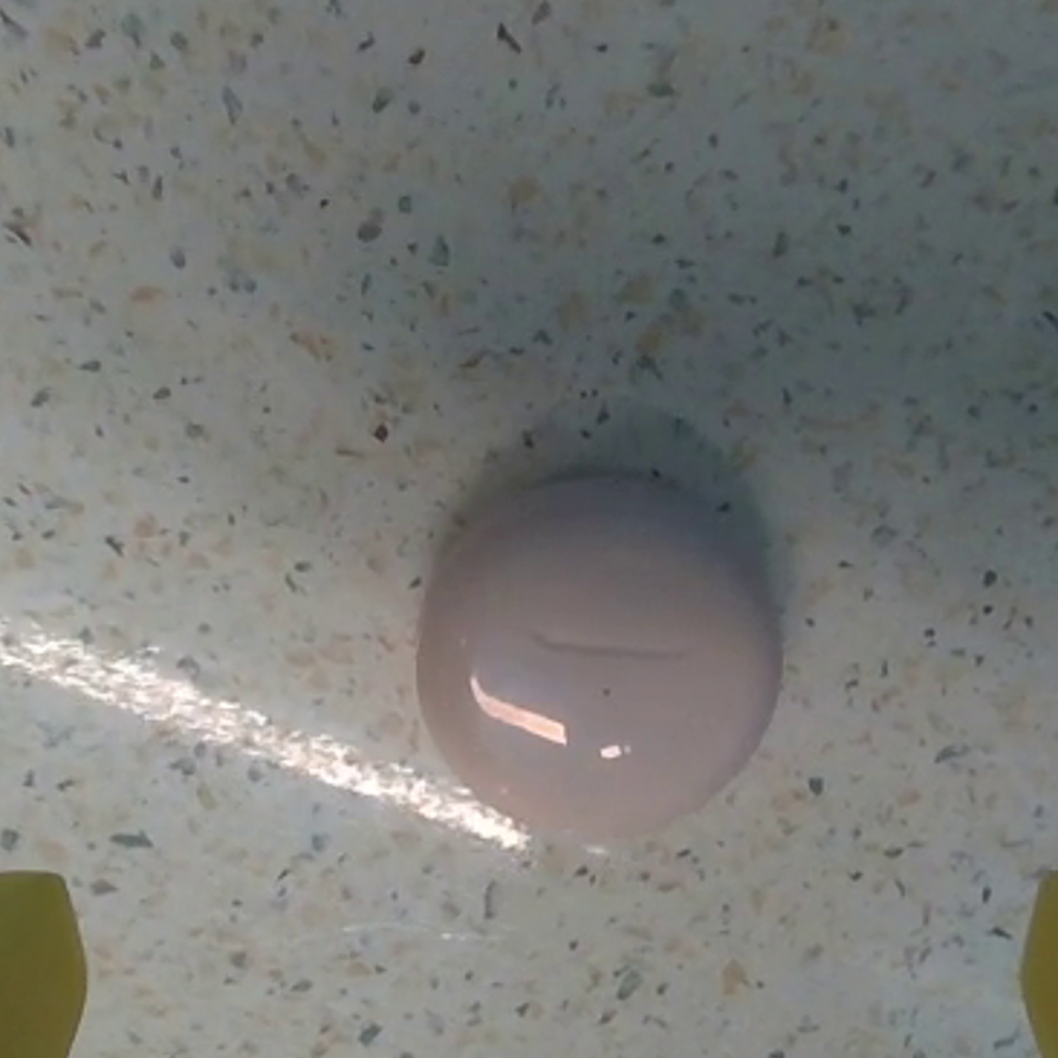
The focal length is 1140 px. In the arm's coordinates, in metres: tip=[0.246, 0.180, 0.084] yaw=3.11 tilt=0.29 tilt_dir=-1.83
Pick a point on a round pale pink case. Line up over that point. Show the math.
Round pale pink case: pixel (599, 660)
Going straight down, the gripper lands at: (520, 703)
Gap right in the picture: about 0.011 m
Gap up in the picture: about 0.005 m
Picture right, in the arm's axes = (cos(yaw), sin(yaw)) = (cos(3.11), sin(3.11)) = (-1.000, 0.032)
Picture up, in the arm's axes = (-sin(yaw), cos(yaw)) = (-0.032, -1.000)
Move = gap right * picture right + gap up * picture up = 0.011 * (-1.000, 0.032) + 0.005 * (-0.032, -1.000) = (-0.011, -0.005) m
Target = tip + move = (0.246, 0.180) + (-0.011, -0.005) = (0.235, 0.175) m
Distance to move = sqrt((-0.011)^2 + (-0.005)^2) = 0.012 m
Lined up before moving (within 0.02 m)? 0.012 < 0.02, so yes
